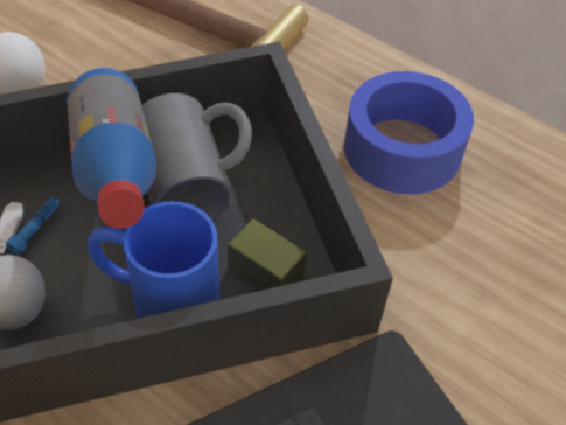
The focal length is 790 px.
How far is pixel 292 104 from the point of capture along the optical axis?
66.1 cm

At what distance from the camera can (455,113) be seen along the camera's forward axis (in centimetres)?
69.9

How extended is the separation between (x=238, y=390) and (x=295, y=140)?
0.217 m

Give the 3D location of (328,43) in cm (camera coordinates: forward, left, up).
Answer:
(82.1, -4.6, 17.4)

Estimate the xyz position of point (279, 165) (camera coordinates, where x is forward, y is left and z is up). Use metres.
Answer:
(0.712, 0.003, 0.042)

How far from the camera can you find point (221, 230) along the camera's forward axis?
0.664m

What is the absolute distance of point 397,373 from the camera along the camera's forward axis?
583 mm

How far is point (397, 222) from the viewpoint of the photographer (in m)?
0.682

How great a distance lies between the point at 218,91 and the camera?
713 millimetres

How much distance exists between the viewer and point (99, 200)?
514mm

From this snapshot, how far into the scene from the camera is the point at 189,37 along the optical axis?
0.820 m

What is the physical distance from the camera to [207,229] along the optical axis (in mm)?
565

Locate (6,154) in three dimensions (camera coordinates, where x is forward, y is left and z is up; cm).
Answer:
(68.9, 24.8, 5.2)
